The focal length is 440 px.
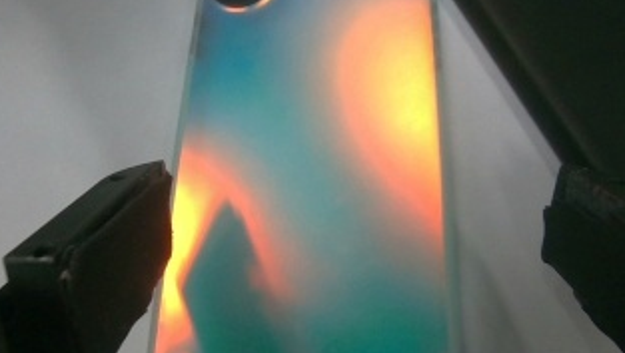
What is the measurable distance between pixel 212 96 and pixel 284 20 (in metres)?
0.033

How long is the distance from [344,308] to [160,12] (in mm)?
113

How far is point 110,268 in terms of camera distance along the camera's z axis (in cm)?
7.0

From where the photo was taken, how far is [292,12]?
13.3cm

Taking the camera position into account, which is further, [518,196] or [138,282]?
[518,196]

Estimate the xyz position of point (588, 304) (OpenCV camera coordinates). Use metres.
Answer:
(0.050, 0.023, 0.080)

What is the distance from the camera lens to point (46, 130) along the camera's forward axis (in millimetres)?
134

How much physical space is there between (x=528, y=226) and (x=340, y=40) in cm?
7.7

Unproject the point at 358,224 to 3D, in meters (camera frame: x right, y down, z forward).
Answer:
(0.013, 0.013, 0.120)

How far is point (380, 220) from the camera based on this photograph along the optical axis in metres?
0.120

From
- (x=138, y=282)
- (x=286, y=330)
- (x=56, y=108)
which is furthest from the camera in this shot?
(x=56, y=108)

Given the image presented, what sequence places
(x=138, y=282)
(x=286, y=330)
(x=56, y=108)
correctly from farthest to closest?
(x=56, y=108) → (x=286, y=330) → (x=138, y=282)

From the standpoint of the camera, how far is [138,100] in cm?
13.6

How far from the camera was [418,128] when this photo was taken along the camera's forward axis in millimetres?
126

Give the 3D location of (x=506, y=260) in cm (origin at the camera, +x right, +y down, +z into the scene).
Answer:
(5.3, 2.3, 12.0)

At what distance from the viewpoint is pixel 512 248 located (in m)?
0.120

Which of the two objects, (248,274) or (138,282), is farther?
(248,274)

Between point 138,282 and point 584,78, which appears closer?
point 138,282

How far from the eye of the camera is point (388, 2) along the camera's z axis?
134 mm

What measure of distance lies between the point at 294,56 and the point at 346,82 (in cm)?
1.8

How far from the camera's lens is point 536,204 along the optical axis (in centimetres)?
12.4

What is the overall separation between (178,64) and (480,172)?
100mm
